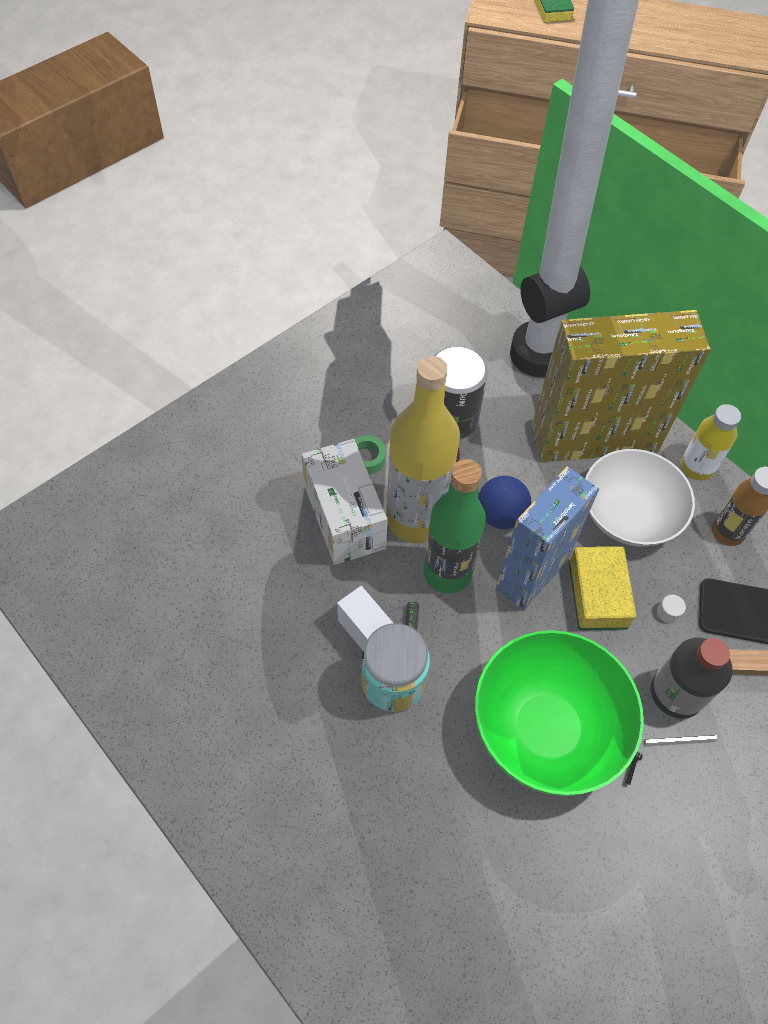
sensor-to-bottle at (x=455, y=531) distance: 99.3 cm.
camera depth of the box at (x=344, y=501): 109.1 cm.
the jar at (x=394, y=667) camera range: 97.4 cm.
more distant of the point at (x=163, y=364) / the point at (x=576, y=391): The point at (x=163, y=364).
